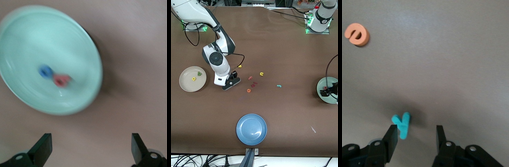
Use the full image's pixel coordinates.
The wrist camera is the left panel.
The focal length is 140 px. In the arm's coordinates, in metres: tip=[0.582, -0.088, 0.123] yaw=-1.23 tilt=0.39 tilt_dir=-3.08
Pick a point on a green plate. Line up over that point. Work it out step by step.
Green plate: pixel (26, 31)
Where the gripper would land: (102, 86)
Gap right in the picture ≈ -0.135 m
Gap up in the picture ≈ 0.110 m
Picture right, in the arm's axes = (cos(yaw), sin(yaw)) = (cos(-1.23), sin(-1.23)) = (0.334, -0.942)
Picture up, in the arm's axes = (-sin(yaw), cos(yaw)) = (0.942, 0.334)
Move = gap right · picture right + gap up · picture up = -0.135 · (0.334, -0.942) + 0.110 · (0.942, 0.334) = (0.059, 0.164) m
New position = tip + move = (0.582, -0.088) + (0.059, 0.164) = (0.641, 0.076) m
Distance to move = √(0.059² + 0.164²) = 0.174 m
Lined up to begin with (within 0.02 m)? 0.174 ≥ 0.02, so no
